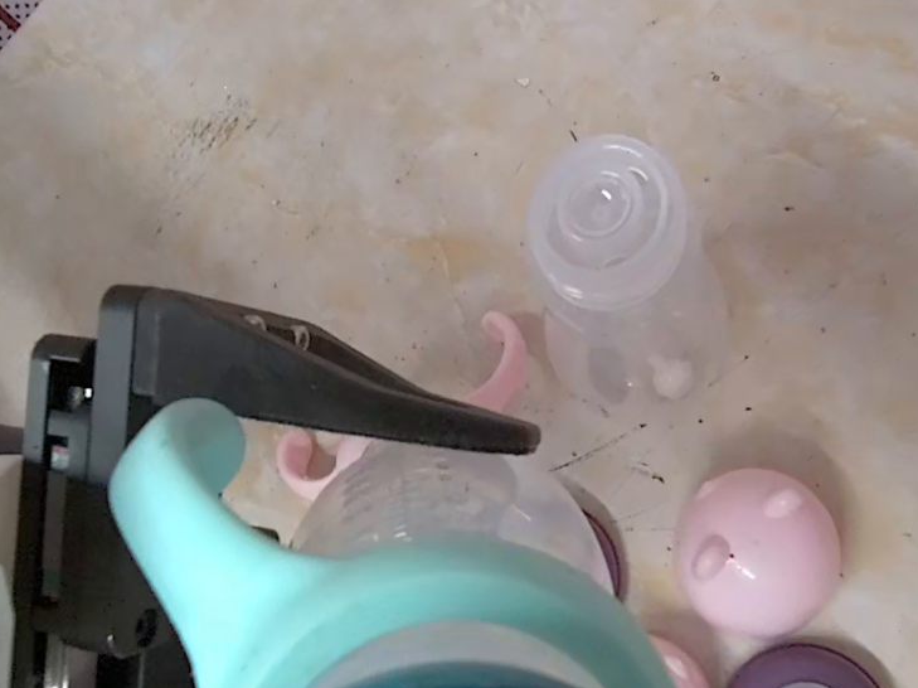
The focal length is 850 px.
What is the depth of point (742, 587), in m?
0.335
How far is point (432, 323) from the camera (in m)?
0.447
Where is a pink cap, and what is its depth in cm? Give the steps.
Position in the image: (754, 531)
Edges: (675, 553), (839, 553)
Size in pixels = 839 − 675 = 164 px
Physical size ≈ 6.3 cm
Depth = focal length × physical size ÷ size in pixels = 850 × 6.3 ÷ 164 = 32.7 cm
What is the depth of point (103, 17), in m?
0.566
